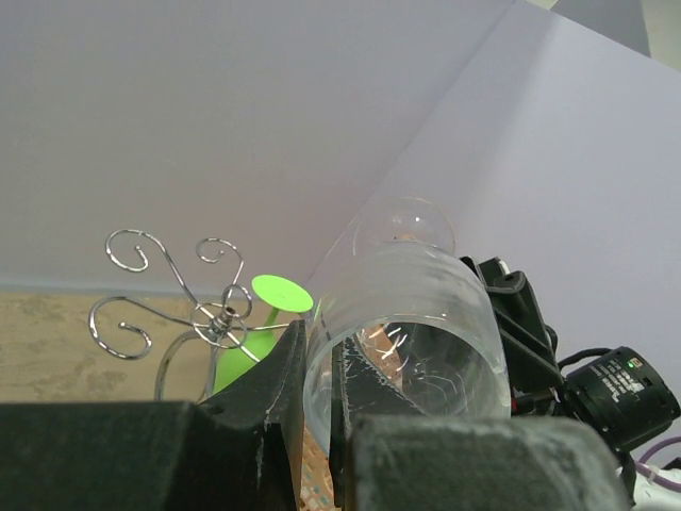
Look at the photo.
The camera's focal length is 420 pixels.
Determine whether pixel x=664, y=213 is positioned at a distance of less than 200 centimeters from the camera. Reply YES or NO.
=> YES
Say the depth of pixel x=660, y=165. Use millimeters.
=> 734 millimeters
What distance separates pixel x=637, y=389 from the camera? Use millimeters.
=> 284 millimeters
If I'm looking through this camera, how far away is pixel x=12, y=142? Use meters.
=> 0.554 meters
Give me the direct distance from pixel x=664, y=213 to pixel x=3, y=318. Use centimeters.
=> 109.8 centimeters
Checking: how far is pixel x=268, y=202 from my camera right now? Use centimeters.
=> 90.1 centimeters
